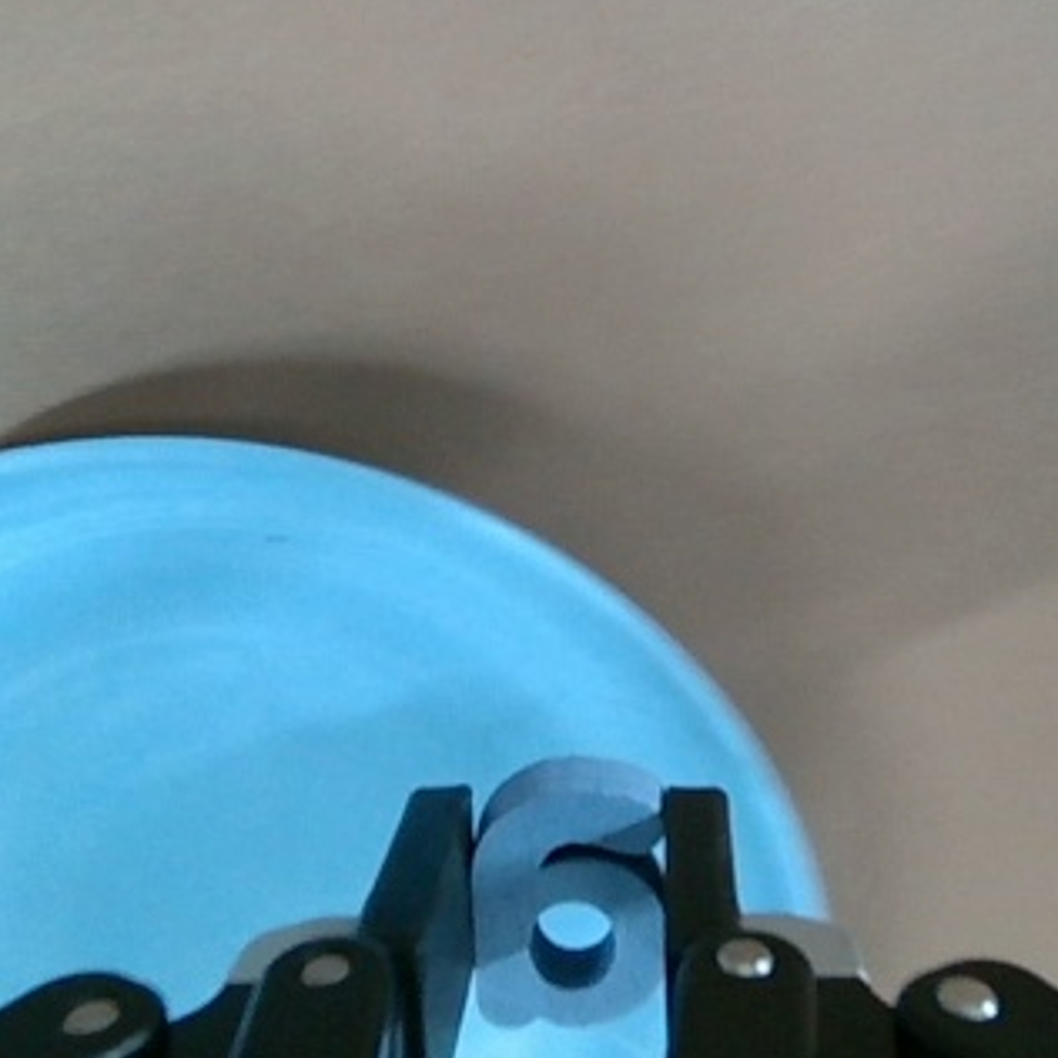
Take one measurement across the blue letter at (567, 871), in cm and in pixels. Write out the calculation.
Real size ≈ 3.0 cm
Edges: (567, 758), (567, 1022)
Size in the image = 1022 - 758 = 264 px
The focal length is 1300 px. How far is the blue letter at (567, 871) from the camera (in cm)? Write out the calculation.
Depth = focal length · real size / size in the image = 1300 · 3.0 / 264 = 14.8 cm
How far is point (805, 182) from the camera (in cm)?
20.1
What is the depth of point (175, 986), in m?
0.224
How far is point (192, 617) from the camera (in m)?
0.207
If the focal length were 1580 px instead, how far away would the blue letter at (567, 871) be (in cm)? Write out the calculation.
Depth = focal length · real size / size in the image = 1580 · 3.0 / 264 = 18.0 cm
